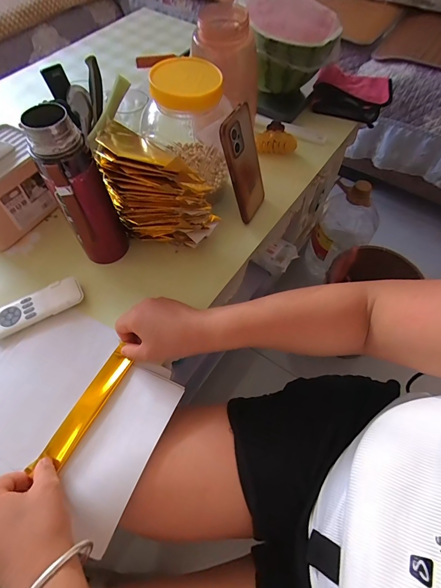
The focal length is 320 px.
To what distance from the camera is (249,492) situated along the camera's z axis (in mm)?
382

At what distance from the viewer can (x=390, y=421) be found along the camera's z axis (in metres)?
0.30

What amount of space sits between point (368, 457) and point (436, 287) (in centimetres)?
17.6

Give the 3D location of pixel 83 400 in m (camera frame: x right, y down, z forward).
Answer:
(-0.173, 0.134, 0.401)

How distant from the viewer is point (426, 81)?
961 millimetres

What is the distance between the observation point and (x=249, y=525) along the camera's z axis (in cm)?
37.4

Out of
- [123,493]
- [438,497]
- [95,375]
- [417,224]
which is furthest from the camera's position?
[417,224]

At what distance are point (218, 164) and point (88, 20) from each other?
121.5cm

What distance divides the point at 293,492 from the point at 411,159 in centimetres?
113.0

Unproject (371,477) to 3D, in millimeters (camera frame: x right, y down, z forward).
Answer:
(133, 161, 280)

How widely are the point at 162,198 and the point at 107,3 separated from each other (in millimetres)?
1384

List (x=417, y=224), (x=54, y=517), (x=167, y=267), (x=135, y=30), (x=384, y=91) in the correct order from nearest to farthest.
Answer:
(x=54, y=517), (x=167, y=267), (x=384, y=91), (x=135, y=30), (x=417, y=224)

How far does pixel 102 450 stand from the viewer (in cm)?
36.0

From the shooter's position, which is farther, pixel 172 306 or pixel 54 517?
pixel 172 306

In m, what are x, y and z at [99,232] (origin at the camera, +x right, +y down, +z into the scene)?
(-0.168, -0.085, 0.443)

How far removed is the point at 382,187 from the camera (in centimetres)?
118.1

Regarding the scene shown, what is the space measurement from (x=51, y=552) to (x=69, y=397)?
0.558 ft

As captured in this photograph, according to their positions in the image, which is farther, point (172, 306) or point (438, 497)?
point (172, 306)

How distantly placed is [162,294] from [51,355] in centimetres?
18.2

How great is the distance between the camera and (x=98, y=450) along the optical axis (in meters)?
0.36

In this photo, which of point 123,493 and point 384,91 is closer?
point 123,493

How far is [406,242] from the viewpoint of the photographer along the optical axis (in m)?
1.24

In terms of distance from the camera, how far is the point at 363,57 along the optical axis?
42.70 inches
